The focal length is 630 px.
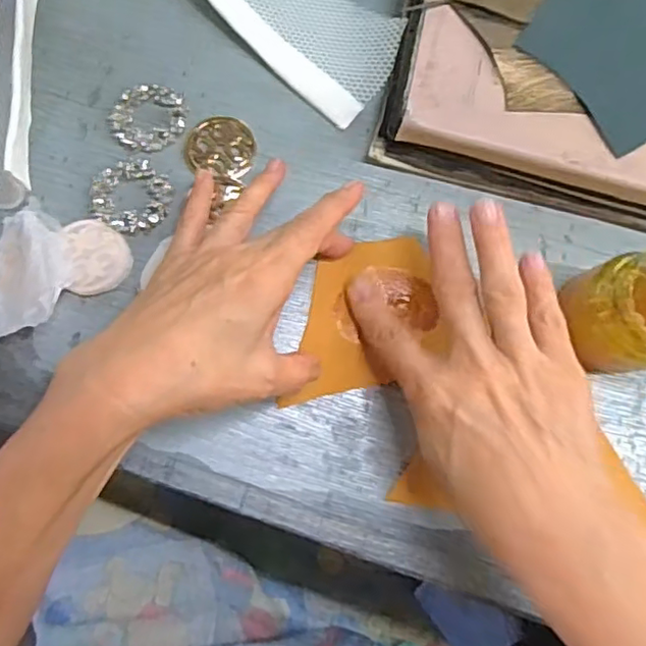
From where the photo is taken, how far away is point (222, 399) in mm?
298

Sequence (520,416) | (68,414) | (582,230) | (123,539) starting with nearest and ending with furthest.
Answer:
(68,414), (520,416), (582,230), (123,539)

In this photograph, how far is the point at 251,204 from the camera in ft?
1.151

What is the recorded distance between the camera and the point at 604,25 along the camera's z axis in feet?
1.323

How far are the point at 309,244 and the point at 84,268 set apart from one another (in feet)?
0.466

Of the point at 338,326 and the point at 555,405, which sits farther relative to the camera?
the point at 338,326

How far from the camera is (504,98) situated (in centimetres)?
38.6

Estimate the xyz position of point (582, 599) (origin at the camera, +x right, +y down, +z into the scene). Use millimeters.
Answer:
(98, 107, 289)

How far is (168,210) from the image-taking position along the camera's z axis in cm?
37.9

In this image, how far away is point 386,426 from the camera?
381 mm

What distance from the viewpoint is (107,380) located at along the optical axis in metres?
0.271

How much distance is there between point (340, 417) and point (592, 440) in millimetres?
124

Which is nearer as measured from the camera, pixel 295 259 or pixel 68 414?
pixel 68 414

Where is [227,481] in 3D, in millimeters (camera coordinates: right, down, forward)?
(-56, 87, 358)

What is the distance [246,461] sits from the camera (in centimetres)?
36.2

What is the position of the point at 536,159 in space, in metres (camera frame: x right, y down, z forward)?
(0.119, -0.097, 0.385)

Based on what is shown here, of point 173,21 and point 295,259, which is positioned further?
point 173,21

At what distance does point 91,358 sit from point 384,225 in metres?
0.207

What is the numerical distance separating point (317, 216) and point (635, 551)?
0.195 metres

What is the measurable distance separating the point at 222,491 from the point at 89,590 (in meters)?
0.196

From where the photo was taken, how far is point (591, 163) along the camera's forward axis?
387mm

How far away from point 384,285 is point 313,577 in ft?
1.062

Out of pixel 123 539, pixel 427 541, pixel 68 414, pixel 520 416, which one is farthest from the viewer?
pixel 123 539
